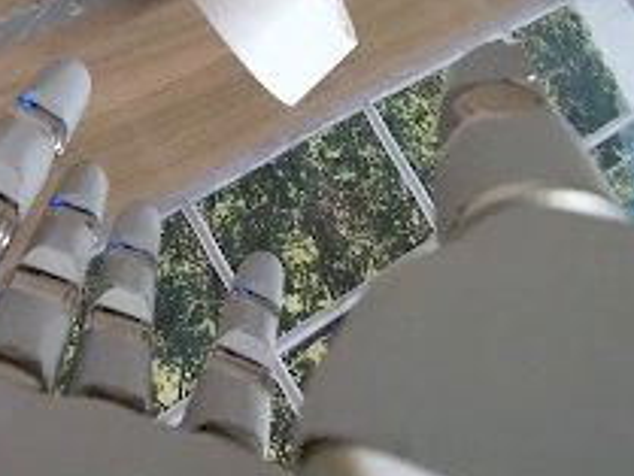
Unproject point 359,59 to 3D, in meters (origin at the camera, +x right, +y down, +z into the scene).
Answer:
(0.029, -0.135, 0.574)

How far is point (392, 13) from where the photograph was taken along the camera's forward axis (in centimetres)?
53.2

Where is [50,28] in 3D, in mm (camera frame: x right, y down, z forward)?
(-111, -81, 265)

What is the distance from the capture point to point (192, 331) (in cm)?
52.5

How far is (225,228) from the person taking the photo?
0.563m

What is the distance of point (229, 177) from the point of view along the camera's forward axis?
575 mm

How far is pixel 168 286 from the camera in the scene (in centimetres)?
52.6

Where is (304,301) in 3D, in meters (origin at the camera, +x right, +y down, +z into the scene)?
(-0.014, 0.049, 0.573)

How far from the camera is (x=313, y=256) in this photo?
59.0 cm

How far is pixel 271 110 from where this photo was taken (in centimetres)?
53.4

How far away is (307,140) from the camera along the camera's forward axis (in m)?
0.621

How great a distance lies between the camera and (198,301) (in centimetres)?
53.4
